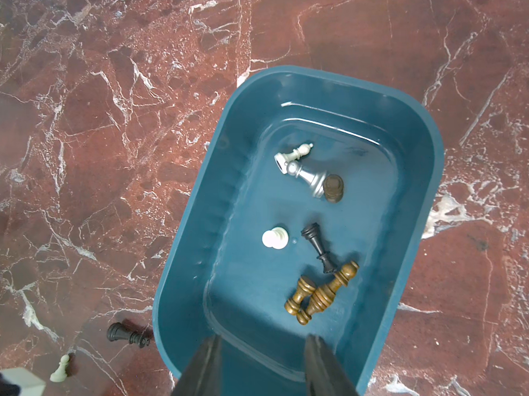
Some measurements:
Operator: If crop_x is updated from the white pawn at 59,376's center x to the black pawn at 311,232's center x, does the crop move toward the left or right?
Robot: right
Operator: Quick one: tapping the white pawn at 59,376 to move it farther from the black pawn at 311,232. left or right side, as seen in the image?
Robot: right
